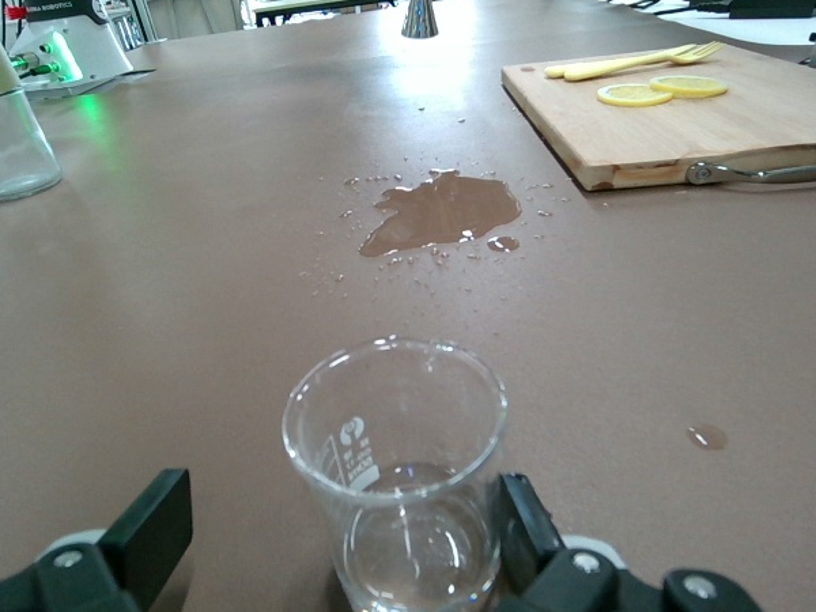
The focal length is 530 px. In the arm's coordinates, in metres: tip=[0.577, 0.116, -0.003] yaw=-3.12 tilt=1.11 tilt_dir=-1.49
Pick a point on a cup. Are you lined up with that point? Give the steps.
Cup: pixel (397, 472)
Where the gripper would land if lowered vertically: (354, 500)
Offset right in the picture ~ 0.014 m
Offset up in the picture ~ 0.011 m
Picture right, in the arm's axes = (cos(yaw), sin(yaw)) = (cos(-3.12), sin(-3.12)) = (-1.000, -0.022)
Picture up, in the arm's axes = (-sin(yaw), cos(yaw)) = (0.022, -1.000)
Move = offset right * picture right + offset up * picture up = 0.014 * (-1.000, -0.022) + 0.011 * (0.022, -1.000) = (-0.014, -0.011) m
Goal = tip + move = (0.577, 0.116) + (-0.014, -0.011) = (0.563, 0.105) m
Length of the move = sqrt((-0.014)**2 + (-0.011)**2) = 0.018 m
Lined up (within 0.02 m)? 0.018 < 0.02, so yes
